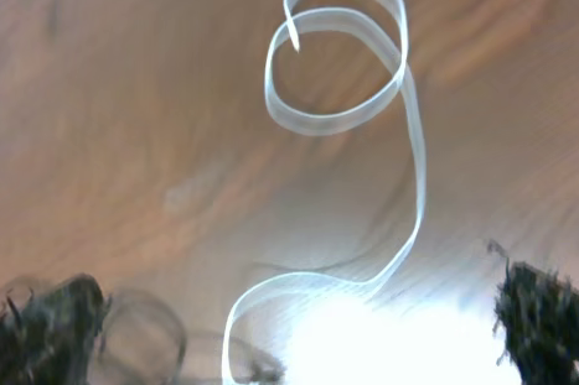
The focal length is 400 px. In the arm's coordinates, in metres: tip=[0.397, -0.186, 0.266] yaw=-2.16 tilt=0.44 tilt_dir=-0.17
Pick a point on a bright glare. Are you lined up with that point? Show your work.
Bright glare: pixel (360, 347)
Where the gripper would land: (347, 192)
Error right in the picture ≈ 0.013 m
Error up in the picture ≈ -0.146 m
Picture right, in the arm's axes = (cos(yaw), sin(yaw)) = (cos(-2.16), sin(-2.16)) = (-0.556, -0.831)
Picture up, in the arm's axes = (-sin(yaw), cos(yaw)) = (0.831, -0.556)
Move = error right · picture right + error up · picture up = 0.013 · (-0.556, -0.831) + (-0.146) · (0.831, -0.556) = (-0.129, 0.070) m
New position = tip + move = (0.397, -0.186) + (-0.129, 0.070) = (0.268, -0.116) m
Length of the move = √((-0.129)² + 0.070²) = 0.147 m
Lined up (within 0.02 m)? 0.147 ≥ 0.02, so no
